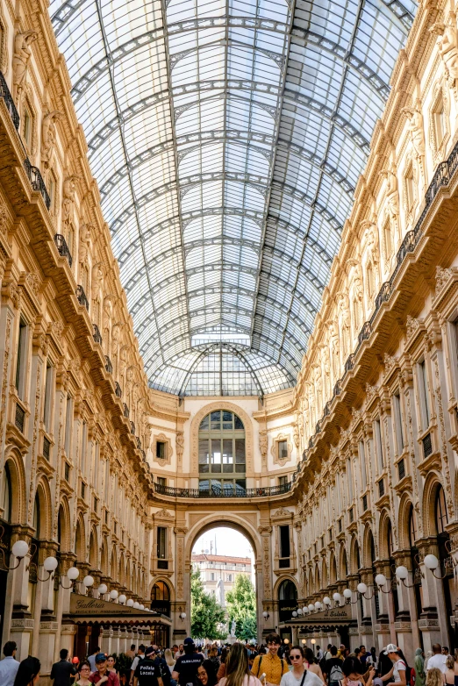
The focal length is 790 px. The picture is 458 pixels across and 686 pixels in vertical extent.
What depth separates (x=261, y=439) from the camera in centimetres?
6109

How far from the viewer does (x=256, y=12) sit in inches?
1204

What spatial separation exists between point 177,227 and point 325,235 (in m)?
9.81

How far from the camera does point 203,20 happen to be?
31.1 m

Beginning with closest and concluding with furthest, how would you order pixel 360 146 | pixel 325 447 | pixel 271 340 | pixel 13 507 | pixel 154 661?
pixel 154 661 → pixel 13 507 → pixel 360 146 → pixel 325 447 → pixel 271 340

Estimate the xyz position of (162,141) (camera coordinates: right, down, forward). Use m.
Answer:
(-3.19, -9.69, 38.12)

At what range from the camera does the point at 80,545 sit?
95.4ft

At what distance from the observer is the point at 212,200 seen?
46344 millimetres

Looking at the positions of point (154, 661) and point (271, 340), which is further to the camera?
point (271, 340)

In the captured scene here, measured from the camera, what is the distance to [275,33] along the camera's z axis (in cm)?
3105

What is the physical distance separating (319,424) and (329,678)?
2465cm

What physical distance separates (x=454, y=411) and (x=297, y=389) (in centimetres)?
3620

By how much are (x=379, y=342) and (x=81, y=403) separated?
10.9 m

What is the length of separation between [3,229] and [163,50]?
16.5 metres

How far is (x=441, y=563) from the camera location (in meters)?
21.5

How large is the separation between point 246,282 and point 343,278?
20.3 m

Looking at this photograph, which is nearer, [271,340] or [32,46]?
[32,46]

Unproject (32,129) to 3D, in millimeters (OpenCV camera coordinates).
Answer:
(-5397, -5880, 21812)

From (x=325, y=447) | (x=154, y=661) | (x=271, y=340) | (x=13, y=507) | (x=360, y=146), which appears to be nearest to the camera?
(x=154, y=661)

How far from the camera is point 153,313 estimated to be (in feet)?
181

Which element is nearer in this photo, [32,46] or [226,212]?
[32,46]

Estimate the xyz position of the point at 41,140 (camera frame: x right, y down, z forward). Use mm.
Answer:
(-5363, -5790, 22688)

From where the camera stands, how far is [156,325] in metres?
57.8
